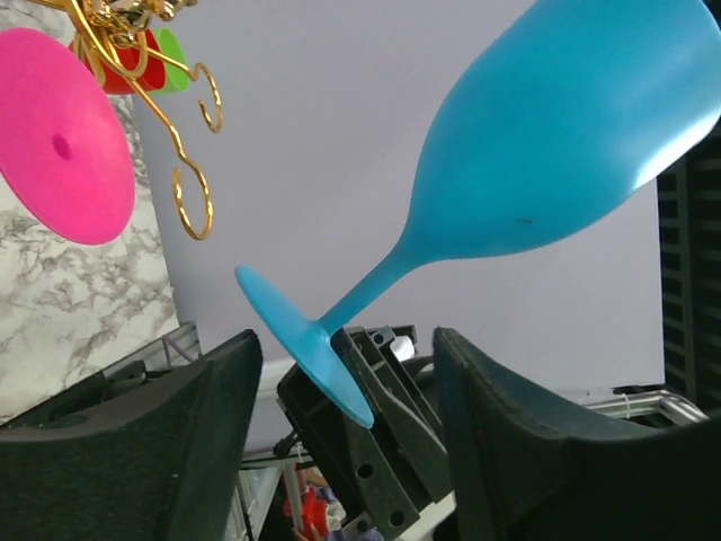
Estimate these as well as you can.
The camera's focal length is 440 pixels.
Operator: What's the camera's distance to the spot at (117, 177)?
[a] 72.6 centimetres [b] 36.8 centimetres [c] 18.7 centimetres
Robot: c
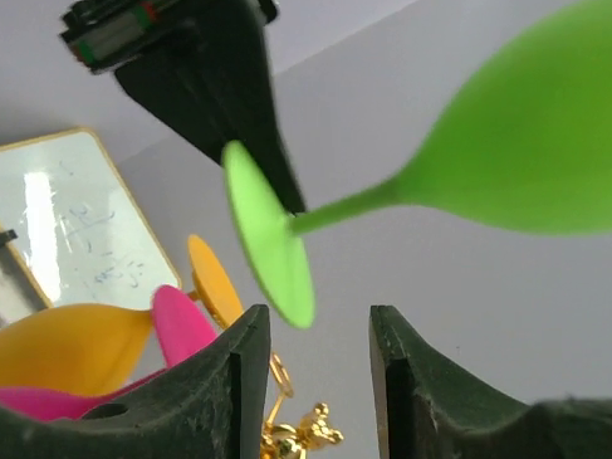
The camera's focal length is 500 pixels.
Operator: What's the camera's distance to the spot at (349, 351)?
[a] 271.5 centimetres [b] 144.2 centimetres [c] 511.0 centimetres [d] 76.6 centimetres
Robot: d
